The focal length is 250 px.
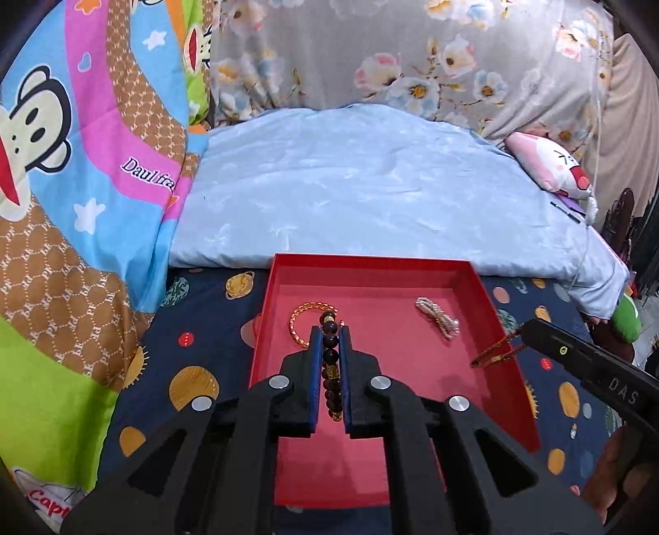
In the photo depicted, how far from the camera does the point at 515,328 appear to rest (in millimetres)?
270

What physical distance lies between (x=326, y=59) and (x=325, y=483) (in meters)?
1.092

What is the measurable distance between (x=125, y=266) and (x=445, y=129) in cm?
109.7

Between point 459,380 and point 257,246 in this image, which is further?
point 257,246

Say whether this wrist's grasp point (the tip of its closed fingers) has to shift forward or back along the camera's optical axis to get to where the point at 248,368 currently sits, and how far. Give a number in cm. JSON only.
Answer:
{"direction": "forward", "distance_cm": 9.6}

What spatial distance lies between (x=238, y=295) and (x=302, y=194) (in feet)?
0.646

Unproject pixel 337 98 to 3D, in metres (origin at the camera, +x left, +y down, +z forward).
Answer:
(-0.031, -0.667, 0.843)

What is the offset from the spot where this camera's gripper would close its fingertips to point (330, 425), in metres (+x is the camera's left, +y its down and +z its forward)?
(-0.001, 0.104, 0.060)

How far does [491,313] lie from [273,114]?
0.916 meters

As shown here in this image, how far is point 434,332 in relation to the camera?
26.7 centimetres

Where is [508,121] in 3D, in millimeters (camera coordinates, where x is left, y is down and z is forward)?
(-774, -635, 756)

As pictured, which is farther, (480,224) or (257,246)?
(480,224)

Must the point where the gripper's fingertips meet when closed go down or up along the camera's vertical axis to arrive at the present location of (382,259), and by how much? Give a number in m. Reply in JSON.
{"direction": "up", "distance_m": 0.044}

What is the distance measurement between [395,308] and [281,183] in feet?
0.939

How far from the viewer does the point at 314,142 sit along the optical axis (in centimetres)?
61.8

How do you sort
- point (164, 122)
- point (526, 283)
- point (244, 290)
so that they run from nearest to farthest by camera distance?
point (244, 290) → point (526, 283) → point (164, 122)

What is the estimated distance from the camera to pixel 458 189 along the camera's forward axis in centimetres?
49.0

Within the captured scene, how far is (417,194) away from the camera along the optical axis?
1.432 feet

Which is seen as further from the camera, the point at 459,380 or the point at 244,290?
the point at 244,290

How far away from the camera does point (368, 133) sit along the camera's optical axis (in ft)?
2.394

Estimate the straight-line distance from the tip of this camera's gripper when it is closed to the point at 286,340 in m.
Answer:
0.134

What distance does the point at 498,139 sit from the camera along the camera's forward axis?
2.730ft

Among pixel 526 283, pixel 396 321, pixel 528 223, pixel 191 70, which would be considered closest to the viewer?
pixel 396 321

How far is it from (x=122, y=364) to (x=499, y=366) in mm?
410

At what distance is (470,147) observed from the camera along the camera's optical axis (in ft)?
2.602

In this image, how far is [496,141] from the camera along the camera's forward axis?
0.843 meters

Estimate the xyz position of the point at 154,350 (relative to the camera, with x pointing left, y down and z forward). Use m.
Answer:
(0.199, 0.094, 0.226)
